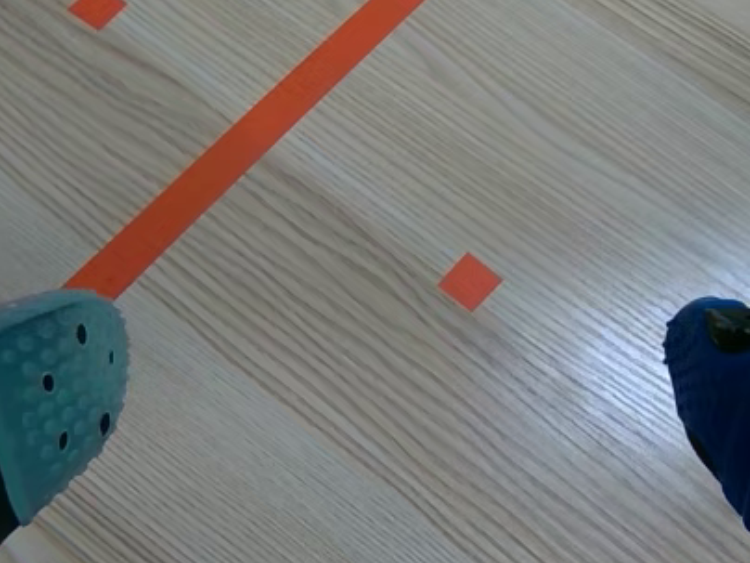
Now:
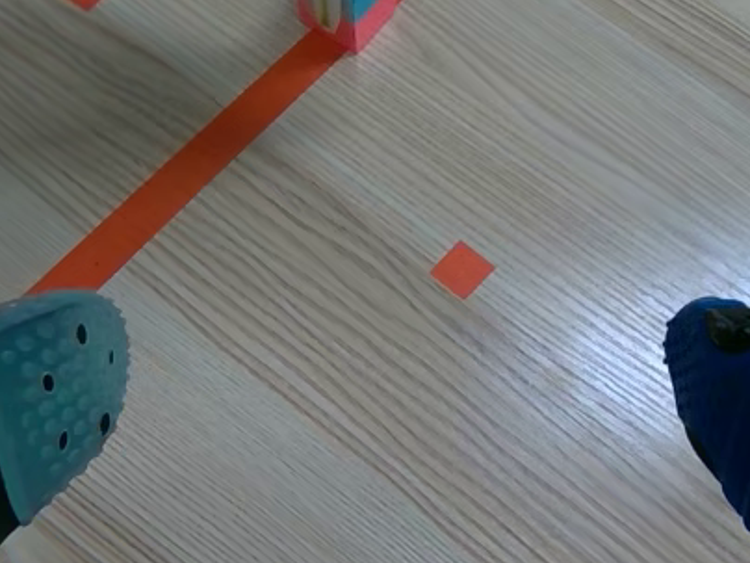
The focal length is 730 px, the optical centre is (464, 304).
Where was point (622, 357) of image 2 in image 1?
[630, 368]
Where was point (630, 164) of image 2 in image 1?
[636, 175]
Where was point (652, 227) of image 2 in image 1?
[659, 238]
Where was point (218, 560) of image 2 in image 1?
out of view
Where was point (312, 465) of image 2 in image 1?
[322, 477]
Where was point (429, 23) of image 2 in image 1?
[435, 38]
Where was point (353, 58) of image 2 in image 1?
[361, 73]
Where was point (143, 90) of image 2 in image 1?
[154, 107]
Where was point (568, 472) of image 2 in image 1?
[578, 483]
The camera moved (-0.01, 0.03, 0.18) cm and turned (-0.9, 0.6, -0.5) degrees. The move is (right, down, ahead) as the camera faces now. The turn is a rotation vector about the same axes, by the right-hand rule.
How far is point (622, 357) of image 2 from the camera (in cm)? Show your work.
Match in image 1: (630, 368)
Lens distortion: small
Corrected for the turn = (630, 368) rotated by (0.9, -0.6, 0.5) degrees = (621, 358)
Parallax in x = 621 − 622 = -1 px, too small to triangulate
Estimated depth ≈ 30.9 cm
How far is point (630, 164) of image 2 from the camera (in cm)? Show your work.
Match in image 1: (636, 175)
Lens distortion: small
Corrected for the turn = (636, 175) rotated by (0.9, -0.6, 0.5) degrees = (630, 165)
Parallax in y = 165 − 164 = 1 px, too small to triangulate
Estimated depth ≈ 34.1 cm
